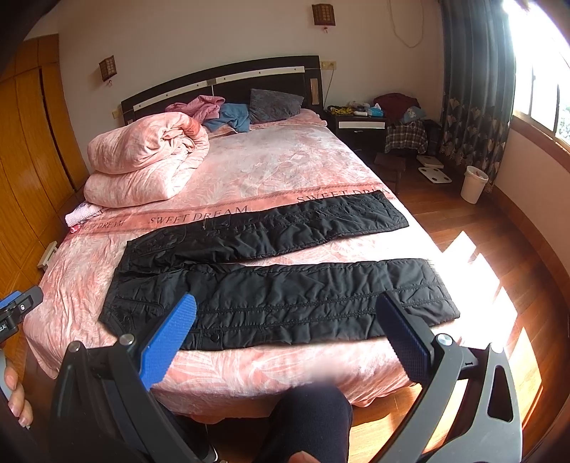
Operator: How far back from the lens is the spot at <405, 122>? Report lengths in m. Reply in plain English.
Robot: The spot at <405, 122> sits about 1.623 m away.
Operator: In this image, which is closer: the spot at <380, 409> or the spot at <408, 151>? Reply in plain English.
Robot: The spot at <380, 409>, it seems.
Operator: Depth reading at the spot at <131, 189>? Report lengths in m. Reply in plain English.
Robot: Around 0.802 m.
